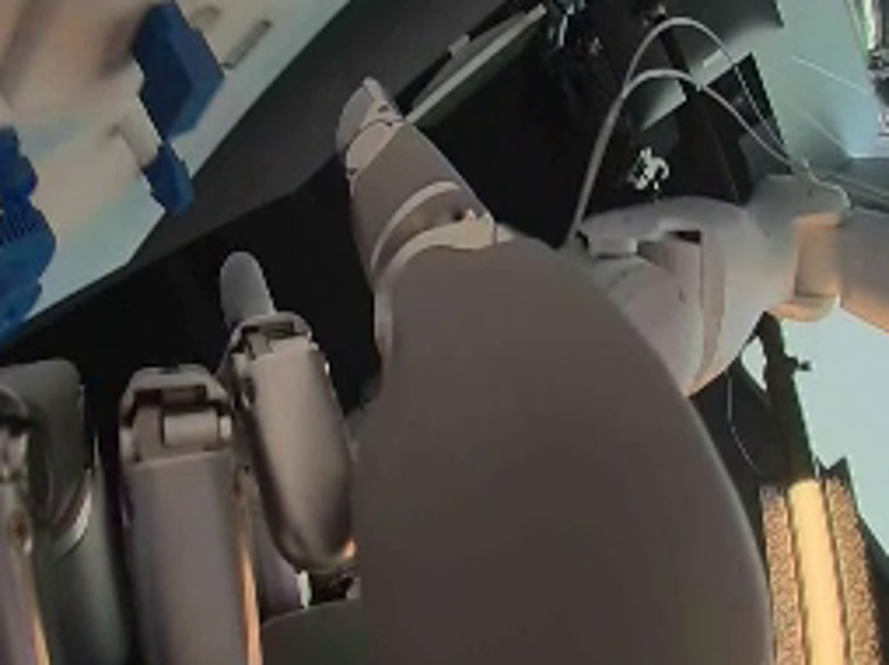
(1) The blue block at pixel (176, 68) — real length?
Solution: 1.1 inches.
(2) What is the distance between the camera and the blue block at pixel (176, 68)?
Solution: 4.3 inches.
